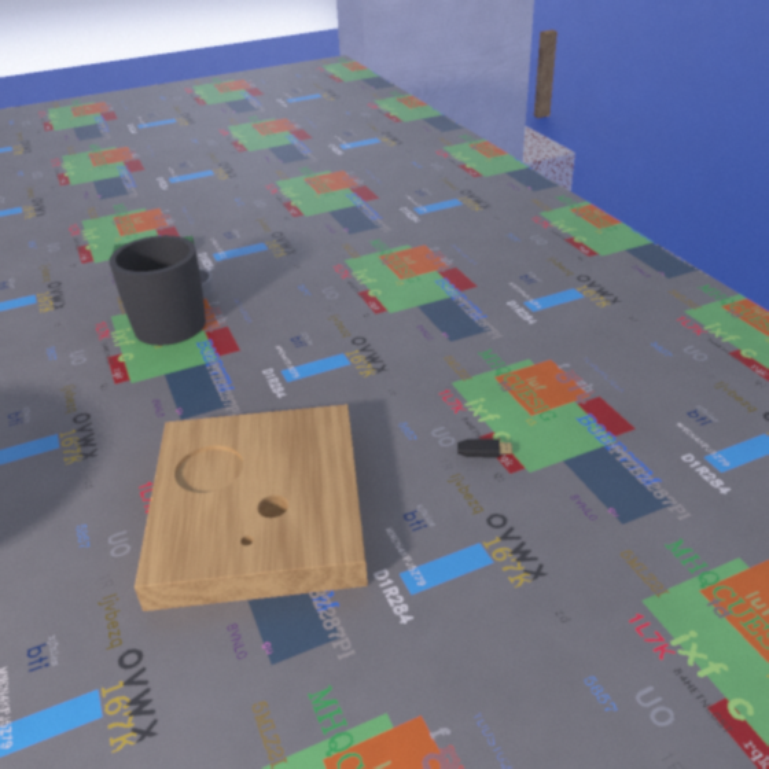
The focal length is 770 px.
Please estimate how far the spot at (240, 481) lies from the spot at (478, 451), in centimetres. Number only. 14
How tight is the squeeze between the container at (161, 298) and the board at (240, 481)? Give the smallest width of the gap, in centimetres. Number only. 11
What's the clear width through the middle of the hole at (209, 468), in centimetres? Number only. 4
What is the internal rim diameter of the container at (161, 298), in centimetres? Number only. 5
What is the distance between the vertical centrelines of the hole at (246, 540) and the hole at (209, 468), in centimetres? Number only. 6
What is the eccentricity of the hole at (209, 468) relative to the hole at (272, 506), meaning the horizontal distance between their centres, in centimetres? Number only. 5
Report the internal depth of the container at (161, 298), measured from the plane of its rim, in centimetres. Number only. 5
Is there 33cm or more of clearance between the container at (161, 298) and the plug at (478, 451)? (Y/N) N
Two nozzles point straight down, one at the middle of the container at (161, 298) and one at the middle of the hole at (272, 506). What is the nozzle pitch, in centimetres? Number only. 24
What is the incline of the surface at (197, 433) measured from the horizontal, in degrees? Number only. 0
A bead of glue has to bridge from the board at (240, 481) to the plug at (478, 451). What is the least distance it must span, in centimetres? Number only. 6
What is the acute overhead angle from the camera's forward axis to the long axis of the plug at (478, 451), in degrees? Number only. 85
